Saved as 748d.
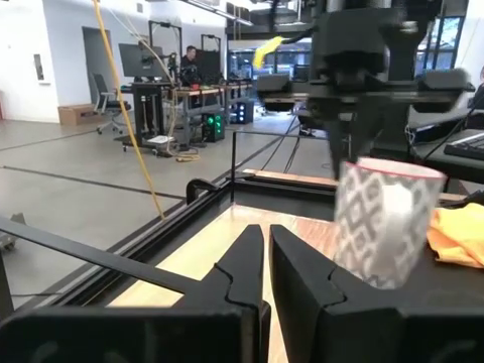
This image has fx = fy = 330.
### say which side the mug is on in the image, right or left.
right

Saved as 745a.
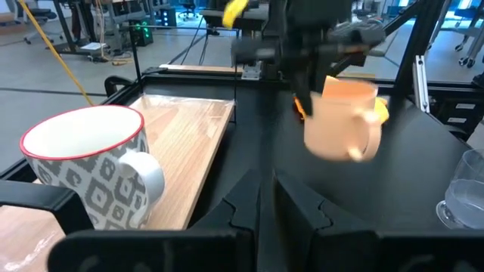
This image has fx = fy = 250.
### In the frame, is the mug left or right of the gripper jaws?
right

